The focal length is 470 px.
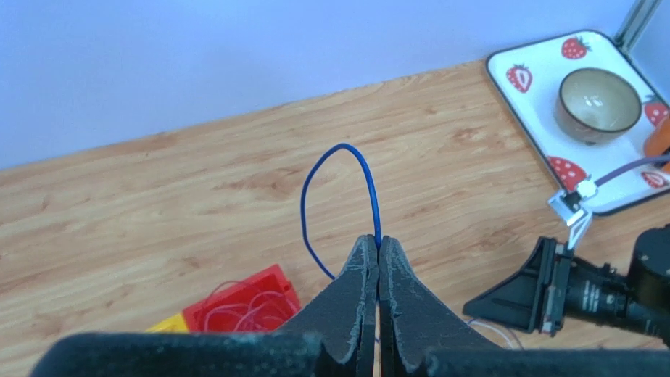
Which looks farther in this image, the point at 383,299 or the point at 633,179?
the point at 633,179

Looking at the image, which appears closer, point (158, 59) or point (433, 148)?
point (158, 59)

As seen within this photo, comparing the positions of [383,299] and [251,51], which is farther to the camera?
[251,51]

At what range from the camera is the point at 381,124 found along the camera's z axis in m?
0.78

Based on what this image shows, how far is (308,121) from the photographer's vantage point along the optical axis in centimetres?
78.9

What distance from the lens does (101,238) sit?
69.7 centimetres

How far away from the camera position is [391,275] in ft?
0.35

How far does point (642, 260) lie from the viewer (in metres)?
0.37

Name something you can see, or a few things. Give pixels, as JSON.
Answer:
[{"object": "blue cable", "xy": [348, 147]}]

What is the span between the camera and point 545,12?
2.578ft

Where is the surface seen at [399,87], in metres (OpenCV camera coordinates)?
(0.114, -0.177, 0.819)

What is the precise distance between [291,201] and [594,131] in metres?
0.47

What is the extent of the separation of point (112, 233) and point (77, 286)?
81 mm

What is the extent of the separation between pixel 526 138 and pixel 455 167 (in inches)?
5.40

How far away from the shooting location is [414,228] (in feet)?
2.23

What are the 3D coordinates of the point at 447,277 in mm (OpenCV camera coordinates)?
(157, 123, 638)

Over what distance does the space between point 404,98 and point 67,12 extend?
490 millimetres

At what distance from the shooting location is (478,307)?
488 millimetres
